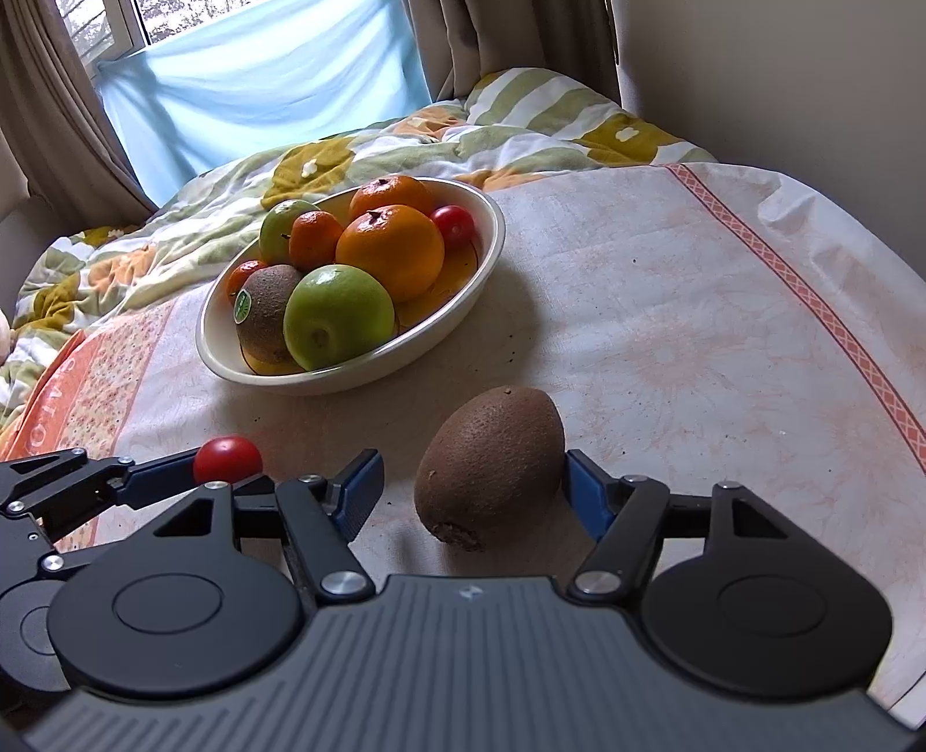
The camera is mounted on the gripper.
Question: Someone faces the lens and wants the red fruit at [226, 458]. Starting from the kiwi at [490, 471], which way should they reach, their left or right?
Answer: right

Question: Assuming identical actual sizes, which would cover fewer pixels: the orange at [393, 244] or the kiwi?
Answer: the orange

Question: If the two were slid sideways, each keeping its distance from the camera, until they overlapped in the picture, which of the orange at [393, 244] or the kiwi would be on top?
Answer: the kiwi

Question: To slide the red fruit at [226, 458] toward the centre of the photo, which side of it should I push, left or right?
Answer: left

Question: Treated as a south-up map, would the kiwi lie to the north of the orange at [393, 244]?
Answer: yes

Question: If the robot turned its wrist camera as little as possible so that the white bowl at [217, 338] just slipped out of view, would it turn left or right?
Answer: right

